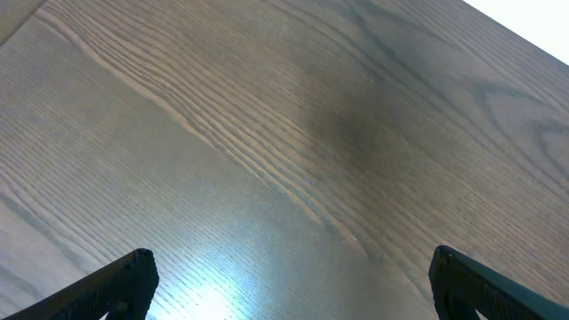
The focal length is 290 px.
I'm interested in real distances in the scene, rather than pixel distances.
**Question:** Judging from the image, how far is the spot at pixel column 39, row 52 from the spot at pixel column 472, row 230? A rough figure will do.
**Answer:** 56 cm

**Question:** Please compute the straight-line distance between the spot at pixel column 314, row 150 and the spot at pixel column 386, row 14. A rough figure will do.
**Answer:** 21 cm

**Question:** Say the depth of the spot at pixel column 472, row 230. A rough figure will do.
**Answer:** 33 cm

